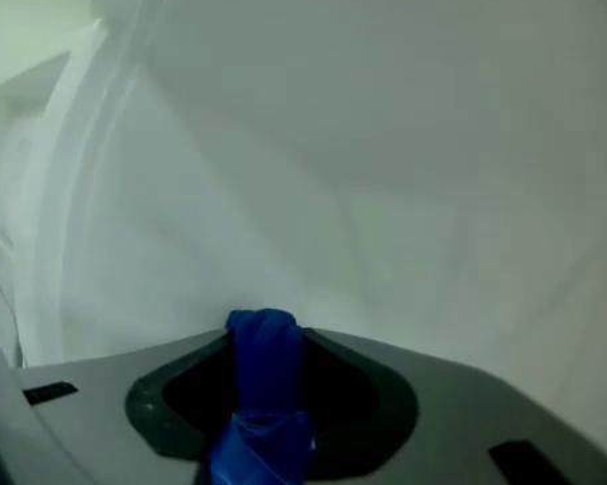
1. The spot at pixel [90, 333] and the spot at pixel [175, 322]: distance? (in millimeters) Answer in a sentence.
Taking depth into account, the spot at pixel [90, 333] and the spot at pixel [175, 322] are 45 mm apart.
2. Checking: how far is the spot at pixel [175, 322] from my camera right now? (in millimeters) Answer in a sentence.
In this image, the depth of the spot at pixel [175, 322] is roughly 92 mm.
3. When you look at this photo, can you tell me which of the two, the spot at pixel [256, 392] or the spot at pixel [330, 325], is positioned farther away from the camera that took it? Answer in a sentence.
Of the spot at pixel [256, 392] and the spot at pixel [330, 325], the one with the larger depth is the spot at pixel [330, 325].
